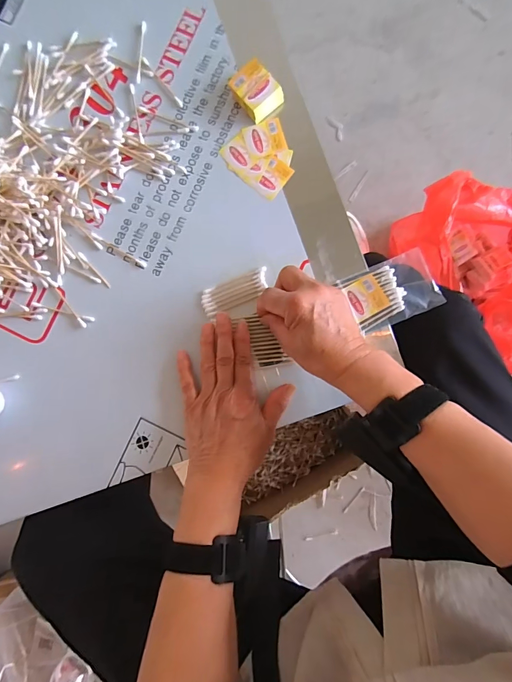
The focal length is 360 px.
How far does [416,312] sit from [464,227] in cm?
51.6

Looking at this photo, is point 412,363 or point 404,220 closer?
point 412,363

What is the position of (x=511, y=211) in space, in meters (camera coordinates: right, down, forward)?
(0.452, -0.229, 0.643)

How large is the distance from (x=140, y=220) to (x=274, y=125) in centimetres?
18.3

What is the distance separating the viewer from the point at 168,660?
26.0cm

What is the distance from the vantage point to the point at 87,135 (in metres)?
0.406

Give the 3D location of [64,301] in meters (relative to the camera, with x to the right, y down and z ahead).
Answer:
(-0.214, -0.044, 0.406)

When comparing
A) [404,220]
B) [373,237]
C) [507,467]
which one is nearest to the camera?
[507,467]

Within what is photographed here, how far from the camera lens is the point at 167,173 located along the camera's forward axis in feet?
1.336

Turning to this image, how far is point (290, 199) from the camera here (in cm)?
40.0

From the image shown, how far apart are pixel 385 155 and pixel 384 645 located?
0.885 meters

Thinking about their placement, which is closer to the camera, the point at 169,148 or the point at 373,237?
the point at 169,148

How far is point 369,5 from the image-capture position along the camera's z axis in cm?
87.3

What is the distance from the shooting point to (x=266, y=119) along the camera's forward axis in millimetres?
405

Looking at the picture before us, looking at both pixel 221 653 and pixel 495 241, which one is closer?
pixel 221 653

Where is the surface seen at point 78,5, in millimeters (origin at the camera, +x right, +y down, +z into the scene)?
(-205, -387, 420)

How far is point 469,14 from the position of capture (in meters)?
0.867

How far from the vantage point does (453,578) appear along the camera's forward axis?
11.61 inches

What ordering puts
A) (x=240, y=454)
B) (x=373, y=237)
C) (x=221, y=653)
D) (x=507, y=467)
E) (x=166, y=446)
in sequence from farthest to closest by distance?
(x=373, y=237) > (x=166, y=446) > (x=240, y=454) > (x=221, y=653) > (x=507, y=467)

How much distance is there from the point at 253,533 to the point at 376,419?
0.535 ft

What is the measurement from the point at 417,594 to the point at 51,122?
58.6cm

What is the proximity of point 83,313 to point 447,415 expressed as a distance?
1.212ft

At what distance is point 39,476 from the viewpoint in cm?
40.9
